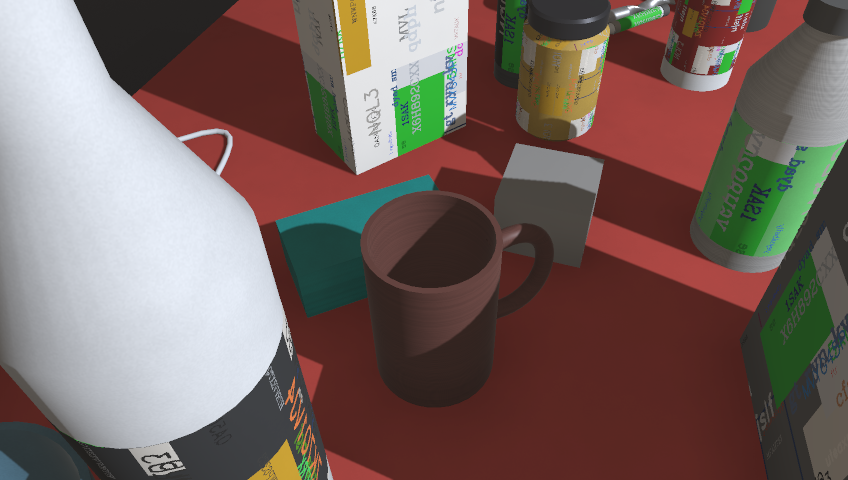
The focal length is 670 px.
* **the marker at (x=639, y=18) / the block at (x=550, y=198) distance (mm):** 309
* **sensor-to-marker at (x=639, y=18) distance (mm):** 619
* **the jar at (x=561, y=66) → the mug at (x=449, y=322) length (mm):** 235
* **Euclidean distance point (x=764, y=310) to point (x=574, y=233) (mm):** 110
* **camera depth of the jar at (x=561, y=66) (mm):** 458
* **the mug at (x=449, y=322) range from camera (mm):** 303
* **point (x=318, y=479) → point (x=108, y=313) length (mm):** 144
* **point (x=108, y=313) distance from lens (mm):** 153
